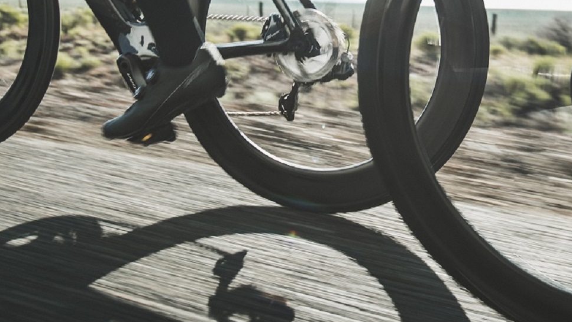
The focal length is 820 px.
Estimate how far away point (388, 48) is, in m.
1.073
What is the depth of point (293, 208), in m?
1.541
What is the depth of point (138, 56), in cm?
155.6
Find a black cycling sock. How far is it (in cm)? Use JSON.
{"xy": [168, 18], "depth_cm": 147.5}
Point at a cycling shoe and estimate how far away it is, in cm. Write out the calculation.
Location: (170, 98)
Edges: (109, 138), (222, 58)
Apparent span = √((222 - 109)² + (138 - 58)²) = 138 px
Actual span ≈ 24.9 cm
Distance = focal length · actual span / apparent span = 820 · 24.9 / 138 = 148.0 cm
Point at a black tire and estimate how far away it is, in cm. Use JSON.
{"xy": [451, 62], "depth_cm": 149.9}
